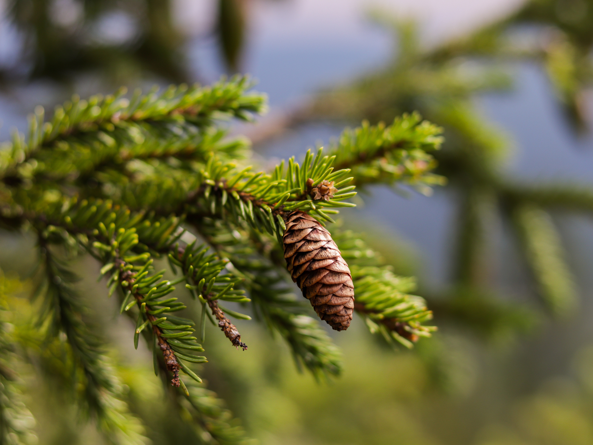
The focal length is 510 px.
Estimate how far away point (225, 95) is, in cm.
23.3
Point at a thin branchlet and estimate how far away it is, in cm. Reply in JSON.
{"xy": [226, 325], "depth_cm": 16.6}
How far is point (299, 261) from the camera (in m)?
0.177
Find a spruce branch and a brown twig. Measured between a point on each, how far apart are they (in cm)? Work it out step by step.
Spruce branch: at (272, 292), depth ≈ 22.1 cm
Brown twig: at (155, 329), depth ≈ 17.2 cm
Offset across the image ≈ 3.8 cm
Depth offset = 22.1 − 17.2 = 4.9 cm
Distance = √(offset across the image² + depth offset²) = √(3.8² + 4.9²) = 6.2 cm
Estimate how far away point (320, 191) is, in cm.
17.9
